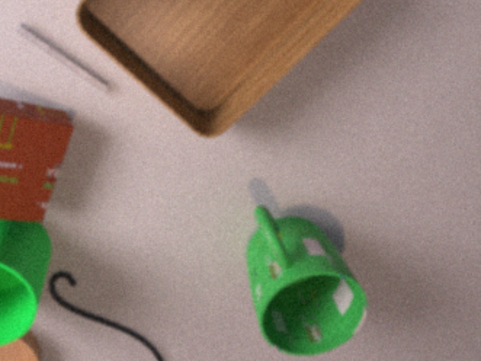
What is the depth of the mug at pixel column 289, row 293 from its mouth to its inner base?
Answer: 2.7 in.
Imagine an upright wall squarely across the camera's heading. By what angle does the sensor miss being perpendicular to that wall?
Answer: 30 degrees.
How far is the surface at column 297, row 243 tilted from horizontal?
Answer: 87 degrees.
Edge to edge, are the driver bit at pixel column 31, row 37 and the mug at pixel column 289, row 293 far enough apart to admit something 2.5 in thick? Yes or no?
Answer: Yes.
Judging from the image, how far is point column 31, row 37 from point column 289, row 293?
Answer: 10.7 in.
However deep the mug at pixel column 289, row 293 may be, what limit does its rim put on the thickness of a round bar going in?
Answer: 2.8 in.
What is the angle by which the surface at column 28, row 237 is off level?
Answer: 89 degrees.
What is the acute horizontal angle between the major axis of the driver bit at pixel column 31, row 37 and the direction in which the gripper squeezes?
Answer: 39 degrees.
